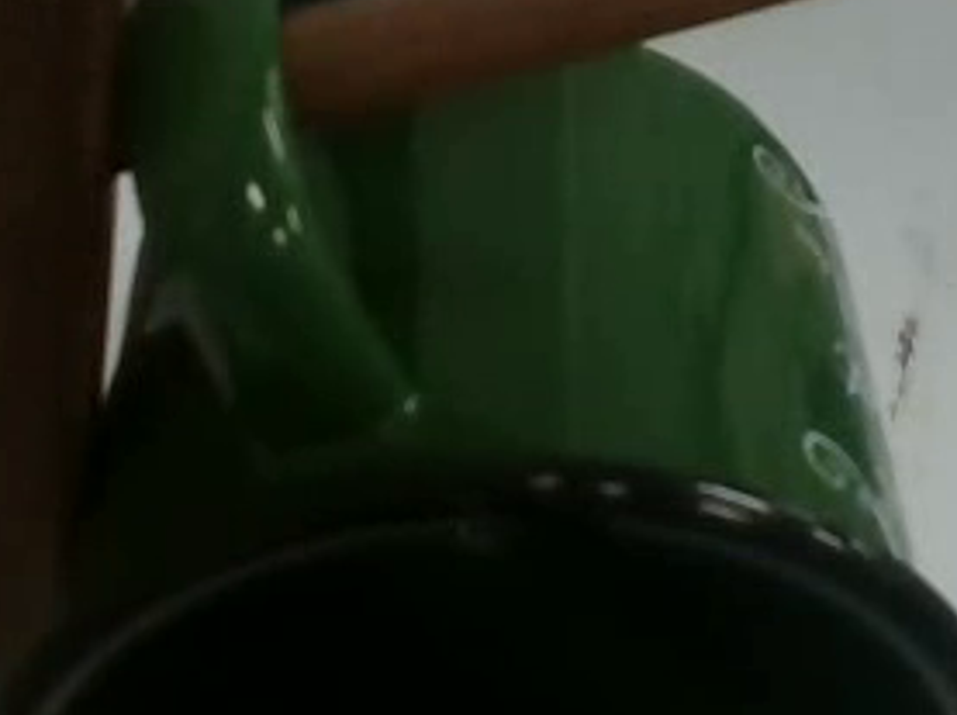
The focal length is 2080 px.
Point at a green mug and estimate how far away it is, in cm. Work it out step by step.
Pixel: (499, 599)
Opposite edges: (100, 437), (942, 599)
Span in the image = √((942 − 100)² + (599 − 437)²) = 857 px
Actual span ≈ 7.6 cm
Depth = focal length × actual span ÷ span in the image = 2080 × 7.6 ÷ 857 = 18.4 cm
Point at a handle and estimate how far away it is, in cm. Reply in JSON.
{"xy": [247, 236], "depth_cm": 15.9}
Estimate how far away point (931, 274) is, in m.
0.607
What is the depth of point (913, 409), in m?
0.569
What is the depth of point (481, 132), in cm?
18.8
